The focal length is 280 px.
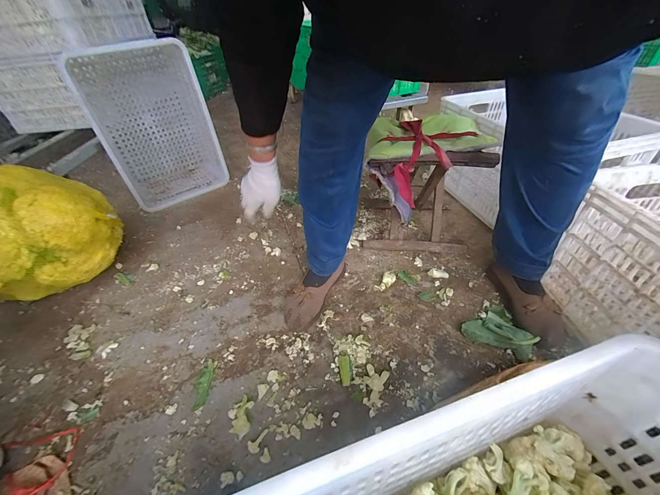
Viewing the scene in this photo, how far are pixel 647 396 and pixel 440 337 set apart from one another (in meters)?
0.332

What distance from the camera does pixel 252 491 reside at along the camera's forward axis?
212 millimetres

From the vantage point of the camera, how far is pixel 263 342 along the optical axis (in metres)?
0.628

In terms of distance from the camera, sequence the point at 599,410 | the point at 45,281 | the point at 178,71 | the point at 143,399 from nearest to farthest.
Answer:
the point at 599,410
the point at 143,399
the point at 45,281
the point at 178,71

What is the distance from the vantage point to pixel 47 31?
0.984 metres

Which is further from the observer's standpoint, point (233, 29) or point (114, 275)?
point (114, 275)

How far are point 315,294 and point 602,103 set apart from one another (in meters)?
0.577

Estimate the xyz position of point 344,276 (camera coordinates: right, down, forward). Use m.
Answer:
(0.039, 0.078, 0.760)

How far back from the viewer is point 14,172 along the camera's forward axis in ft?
2.139

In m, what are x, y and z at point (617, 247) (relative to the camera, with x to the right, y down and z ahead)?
(0.499, 0.000, 0.493)

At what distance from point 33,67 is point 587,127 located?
5.818 ft

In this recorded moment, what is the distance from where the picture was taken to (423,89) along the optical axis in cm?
125.6

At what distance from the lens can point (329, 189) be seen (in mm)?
552

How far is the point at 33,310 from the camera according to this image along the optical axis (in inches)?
28.61

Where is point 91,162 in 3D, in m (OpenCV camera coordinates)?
(-1.162, -0.413, 1.382)

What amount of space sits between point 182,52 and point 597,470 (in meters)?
1.300

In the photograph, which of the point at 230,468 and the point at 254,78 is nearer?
the point at 254,78

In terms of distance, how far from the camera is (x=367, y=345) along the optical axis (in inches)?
23.92

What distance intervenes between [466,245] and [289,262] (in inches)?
20.06

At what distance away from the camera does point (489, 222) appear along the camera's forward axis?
0.866m

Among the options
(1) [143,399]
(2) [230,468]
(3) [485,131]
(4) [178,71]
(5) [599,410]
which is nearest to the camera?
(5) [599,410]

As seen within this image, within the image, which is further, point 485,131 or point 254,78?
point 485,131

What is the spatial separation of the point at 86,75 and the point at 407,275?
122.8cm
